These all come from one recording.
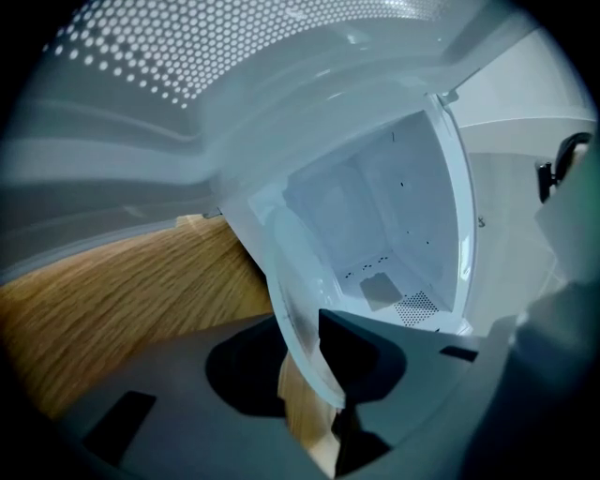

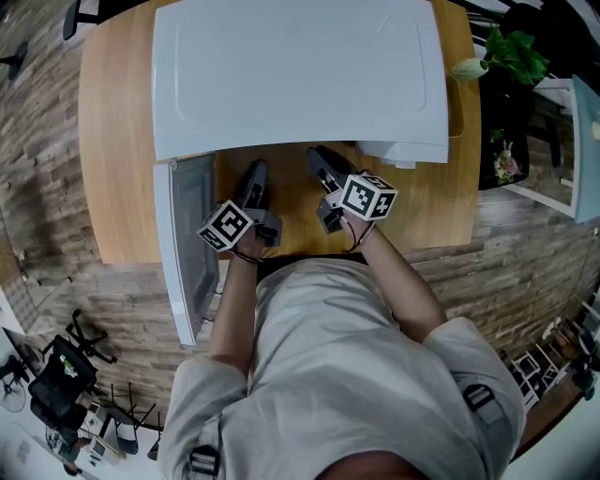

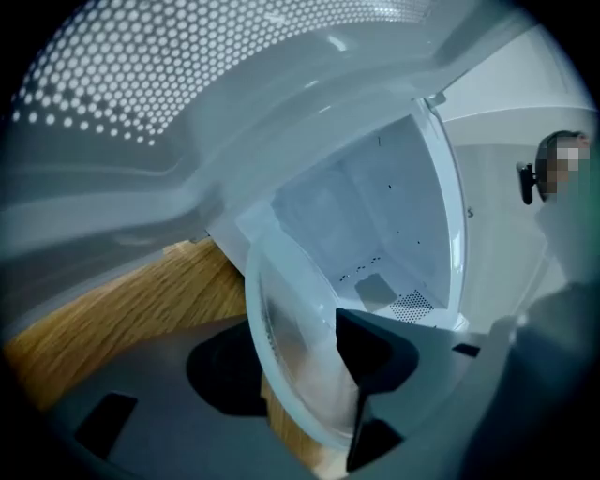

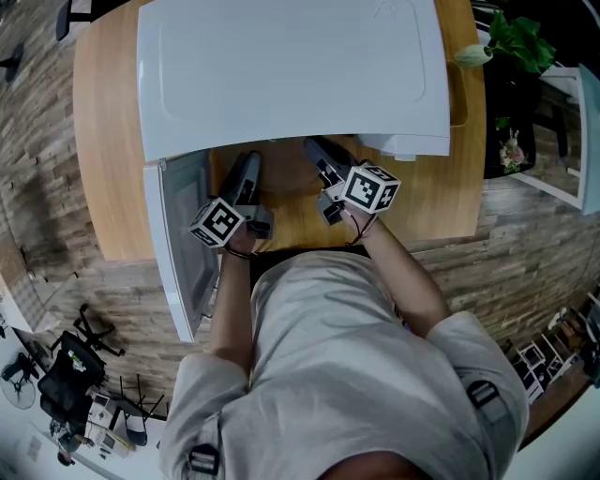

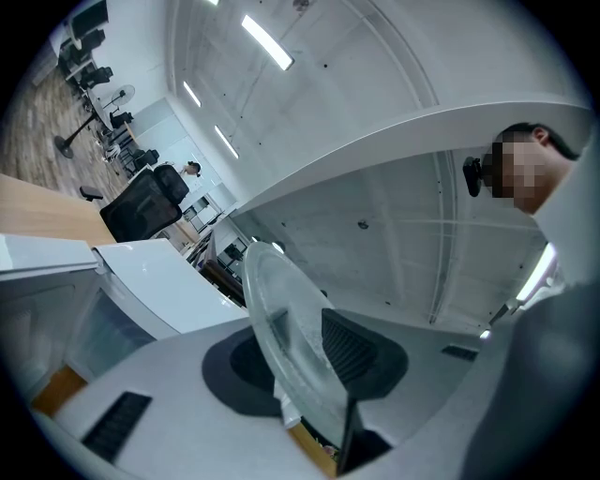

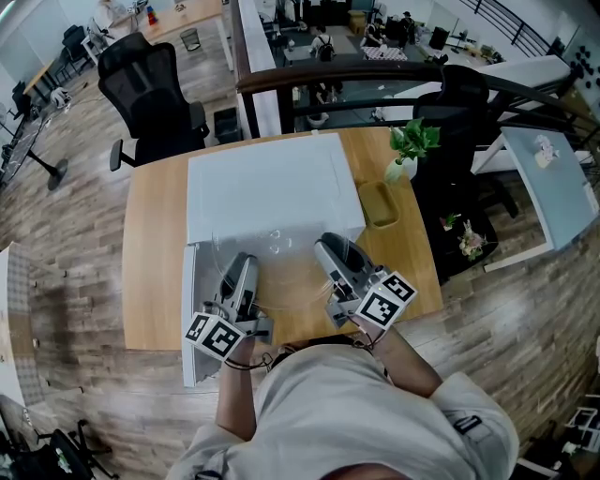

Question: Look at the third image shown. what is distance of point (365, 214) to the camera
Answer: around 337 mm

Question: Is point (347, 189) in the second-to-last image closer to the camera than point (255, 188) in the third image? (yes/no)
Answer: no

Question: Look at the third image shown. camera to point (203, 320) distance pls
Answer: around 82 mm

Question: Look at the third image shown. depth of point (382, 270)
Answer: around 315 mm

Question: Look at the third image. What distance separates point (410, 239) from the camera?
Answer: around 232 mm

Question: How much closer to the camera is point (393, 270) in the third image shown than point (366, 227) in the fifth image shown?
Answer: 2033 mm

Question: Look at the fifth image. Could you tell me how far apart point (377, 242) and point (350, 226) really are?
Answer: around 566 mm

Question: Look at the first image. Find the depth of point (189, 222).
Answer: around 99 mm

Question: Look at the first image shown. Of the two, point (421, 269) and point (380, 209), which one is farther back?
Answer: point (380, 209)

